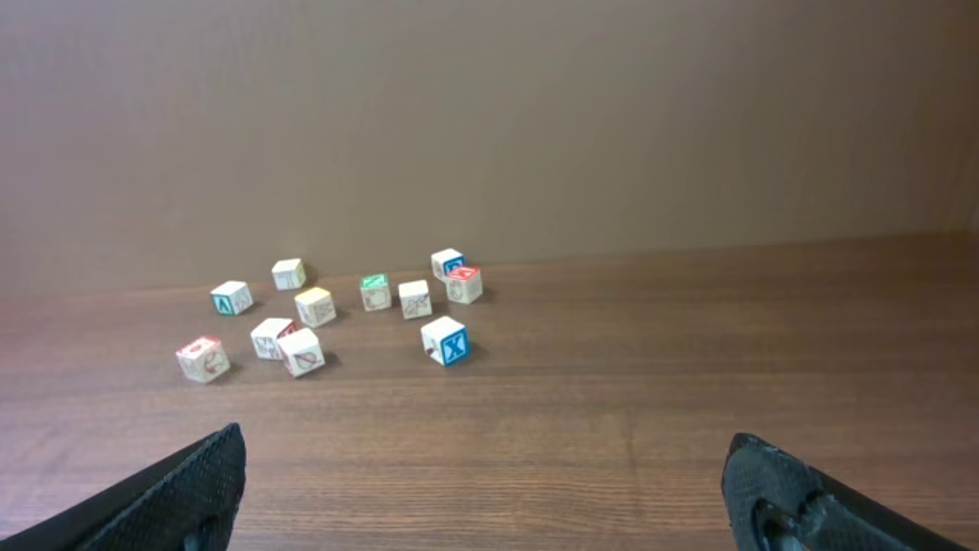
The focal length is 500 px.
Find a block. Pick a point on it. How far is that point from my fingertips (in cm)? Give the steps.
Where the fingertips would meet: pixel (483, 456), depth ≈ 9.5 cm
Block: pixel (444, 334), depth ≈ 44.5 cm
Forward = object depth - fingertip depth = 44.5 - 9.5 = 35.0 cm
Right of the fingertips ≈ -3.6 cm
Down from the fingertips ≈ 1.9 cm
Total distance = √(forward² + right² + down²) = √(35.0² + (-3.6)² + 1.9²) = 35.2 cm
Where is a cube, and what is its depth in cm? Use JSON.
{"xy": [230, 296], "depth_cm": 57.6}
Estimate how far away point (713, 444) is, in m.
0.336
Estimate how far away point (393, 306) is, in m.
0.567
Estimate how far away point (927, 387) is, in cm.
36.4
